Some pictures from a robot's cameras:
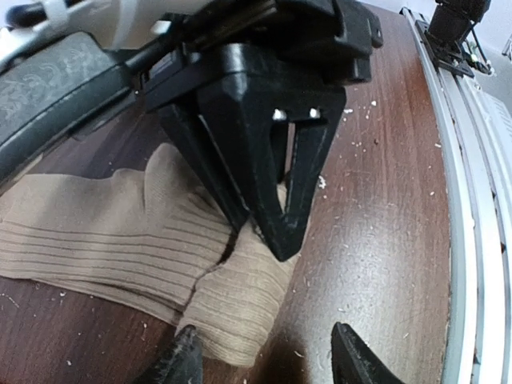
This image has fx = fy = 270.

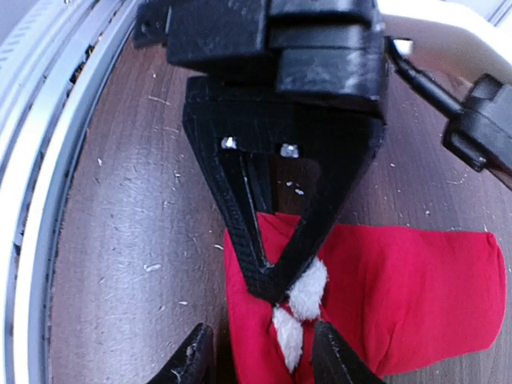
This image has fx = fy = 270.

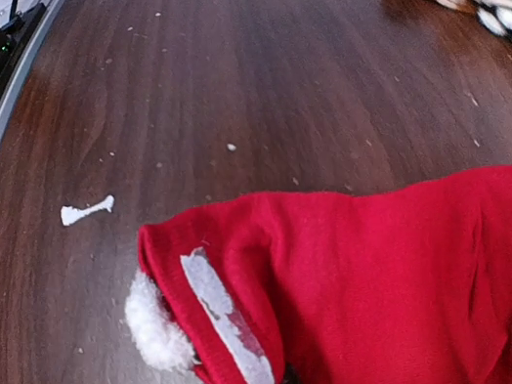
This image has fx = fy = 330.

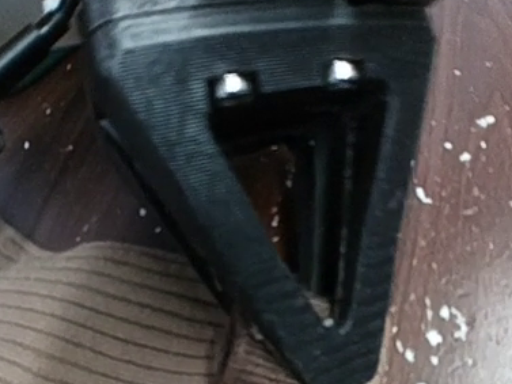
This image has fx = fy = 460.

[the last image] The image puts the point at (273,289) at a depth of 7.6 cm.
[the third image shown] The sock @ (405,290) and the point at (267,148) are 7.7 cm apart.
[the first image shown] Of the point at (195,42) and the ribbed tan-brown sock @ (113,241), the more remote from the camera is the ribbed tan-brown sock @ (113,241).
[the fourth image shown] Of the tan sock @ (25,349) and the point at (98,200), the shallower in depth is the tan sock @ (25,349).
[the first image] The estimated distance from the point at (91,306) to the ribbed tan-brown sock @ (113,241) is 3.9 cm.
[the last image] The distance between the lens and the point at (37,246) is 14.9 cm.
